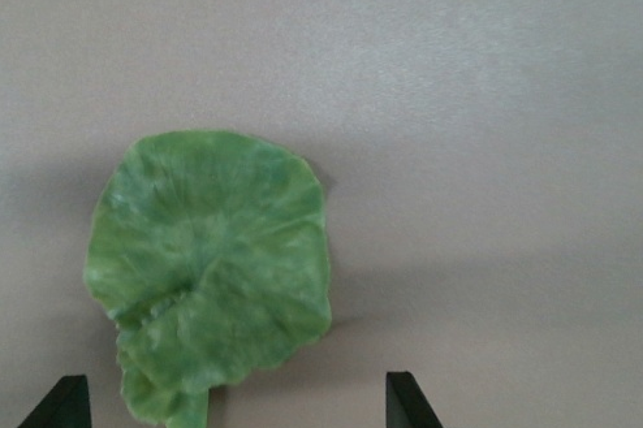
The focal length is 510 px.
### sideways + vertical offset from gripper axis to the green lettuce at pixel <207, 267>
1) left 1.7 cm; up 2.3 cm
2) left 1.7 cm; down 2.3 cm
1

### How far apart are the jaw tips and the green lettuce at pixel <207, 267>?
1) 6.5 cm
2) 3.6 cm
1

